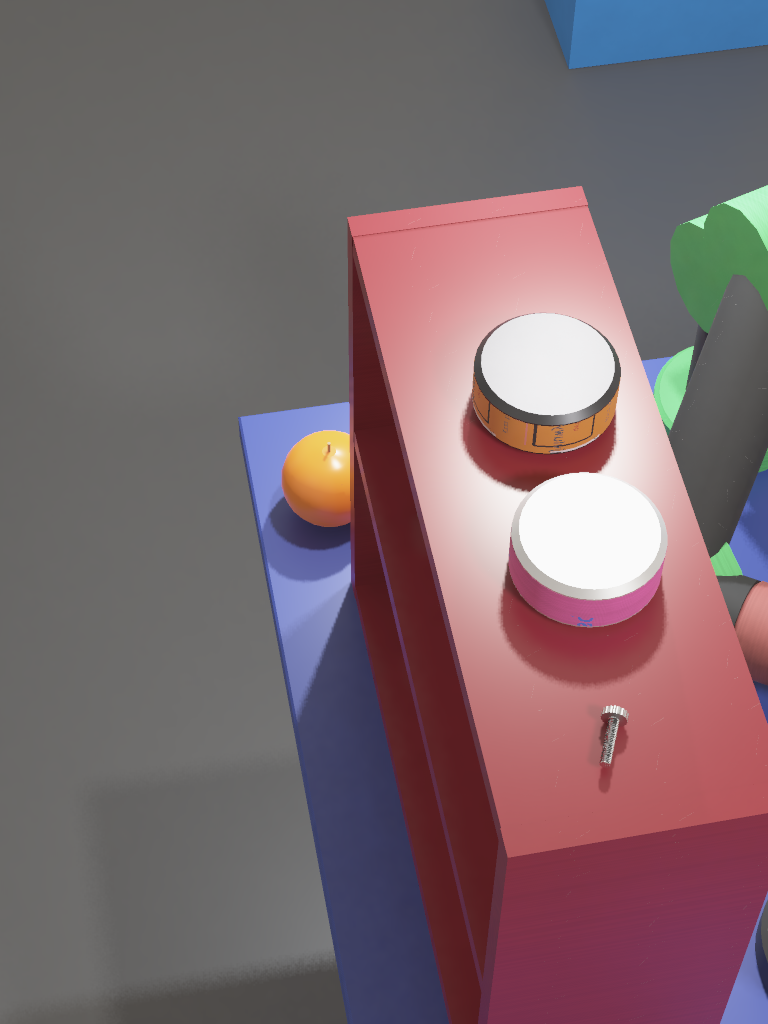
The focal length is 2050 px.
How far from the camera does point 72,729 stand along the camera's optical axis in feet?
7.537

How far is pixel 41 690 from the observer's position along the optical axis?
2327mm

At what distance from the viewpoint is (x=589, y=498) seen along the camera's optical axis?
44.15 inches

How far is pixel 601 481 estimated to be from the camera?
44.42 inches

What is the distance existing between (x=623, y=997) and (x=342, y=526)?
550mm

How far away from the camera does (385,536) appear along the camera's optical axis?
54.67 inches

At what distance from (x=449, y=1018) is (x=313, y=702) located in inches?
10.78

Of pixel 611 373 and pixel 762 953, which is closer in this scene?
pixel 611 373

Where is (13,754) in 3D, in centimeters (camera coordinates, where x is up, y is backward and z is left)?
(-27.0, -227.8, 41.3)

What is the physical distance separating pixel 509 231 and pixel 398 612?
26.1 centimetres

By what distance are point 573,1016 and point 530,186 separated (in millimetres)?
1754

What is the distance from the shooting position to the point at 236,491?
2495mm

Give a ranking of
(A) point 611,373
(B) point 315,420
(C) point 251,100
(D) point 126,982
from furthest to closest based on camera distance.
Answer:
1. (C) point 251,100
2. (D) point 126,982
3. (B) point 315,420
4. (A) point 611,373

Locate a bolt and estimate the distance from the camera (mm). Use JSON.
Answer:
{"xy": [612, 722], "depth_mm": 1067}

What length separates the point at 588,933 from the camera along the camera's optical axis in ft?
3.698

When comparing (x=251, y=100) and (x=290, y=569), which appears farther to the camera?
(x=251, y=100)

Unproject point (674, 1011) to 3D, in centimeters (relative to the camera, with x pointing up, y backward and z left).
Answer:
(-30.5, -124.8, -17.7)

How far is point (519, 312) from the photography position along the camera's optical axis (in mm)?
1248
